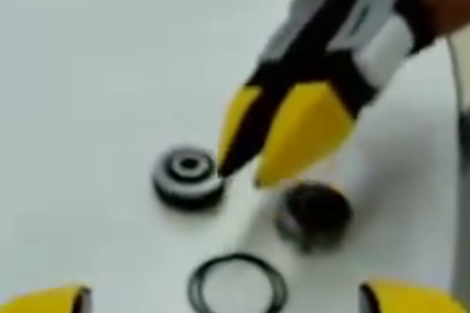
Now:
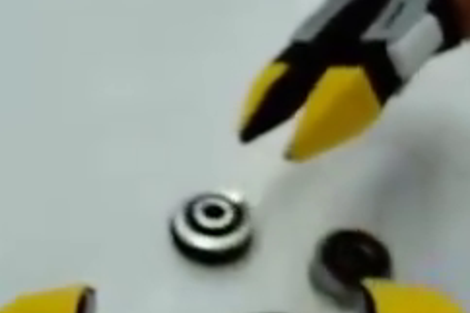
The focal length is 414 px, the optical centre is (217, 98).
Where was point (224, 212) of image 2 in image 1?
[198, 164]
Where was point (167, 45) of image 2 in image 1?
[160, 30]
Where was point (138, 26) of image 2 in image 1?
[134, 14]
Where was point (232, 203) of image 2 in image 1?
[205, 156]
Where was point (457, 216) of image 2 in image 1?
[422, 179]
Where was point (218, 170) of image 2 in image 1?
[199, 134]
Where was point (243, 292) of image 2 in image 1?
[214, 235]
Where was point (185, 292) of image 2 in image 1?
[162, 234]
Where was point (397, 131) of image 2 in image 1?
hidden
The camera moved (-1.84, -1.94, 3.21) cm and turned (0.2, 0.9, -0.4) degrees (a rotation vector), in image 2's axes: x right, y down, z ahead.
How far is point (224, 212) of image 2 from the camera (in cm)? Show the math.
Same point in image 1: (198, 164)
Lens distortion: small
Corrected for the turn = (198, 164) rotated by (-0.2, -0.9, 0.4) degrees = (191, 165)
Disparity in y = 165 - 212 = -47 px
Pixels from centre = 165 - 98 = 67 px
Depth = (focal length * move down - pixels from centre * move ahead) / disparity = (414 * (-1.94) - 67 * 3.21) / (-47) = (-803.16 - 215.07) / (-47) = -1018.23 / (-47) = 21.7 cm
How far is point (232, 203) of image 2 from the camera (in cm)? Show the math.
Same point in image 1: (205, 156)
Lens distortion: small
Corrected for the turn = (205, 156) rotated by (-0.2, -0.9, 0.4) degrees = (198, 157)
Disparity in y = 157 - 203 = -46 px
Pixels from centre = 157 - 98 = 59 px
Depth = (focal length * move down - pixels from centre * move ahead) / disparity = (414 * (-1.94) - 59 * 3.21) / (-46) = (-803.16 - 189.39) / (-46) = -992.55 / (-46) = 21.6 cm
